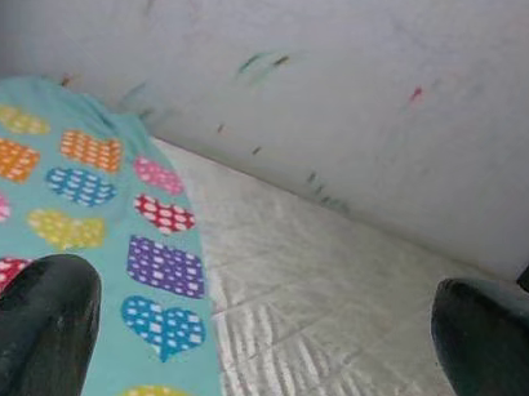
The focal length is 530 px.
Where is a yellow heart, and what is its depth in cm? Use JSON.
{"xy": [66, 232], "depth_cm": 79.7}
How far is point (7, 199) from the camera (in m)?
0.795
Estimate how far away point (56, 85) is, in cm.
122.8
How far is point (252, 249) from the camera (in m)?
1.053
